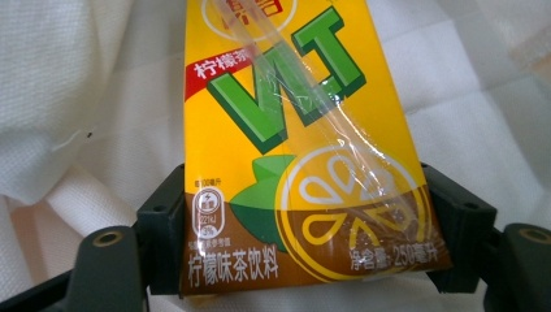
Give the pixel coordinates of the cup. I can't see the cup here.
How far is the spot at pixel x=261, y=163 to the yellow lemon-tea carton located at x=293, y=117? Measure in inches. around 0.6 inches
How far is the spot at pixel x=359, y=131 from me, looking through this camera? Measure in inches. around 2.7 inches
